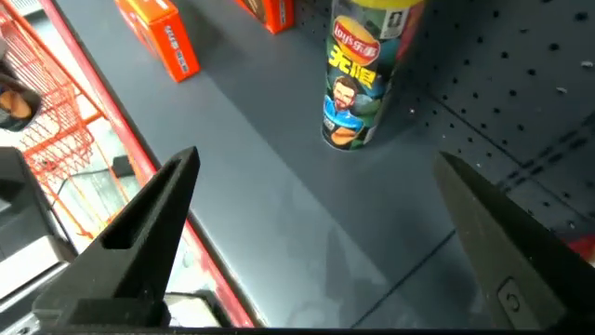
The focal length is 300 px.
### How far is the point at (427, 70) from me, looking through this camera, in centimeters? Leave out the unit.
34.5

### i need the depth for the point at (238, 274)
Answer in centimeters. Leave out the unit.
32.5

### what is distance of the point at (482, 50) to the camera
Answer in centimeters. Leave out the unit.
28.1

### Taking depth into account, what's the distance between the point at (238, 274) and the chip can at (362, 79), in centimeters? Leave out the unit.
23.2

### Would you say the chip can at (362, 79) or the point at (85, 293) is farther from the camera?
chip can at (362, 79)

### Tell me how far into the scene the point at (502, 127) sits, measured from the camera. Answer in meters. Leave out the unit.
0.309

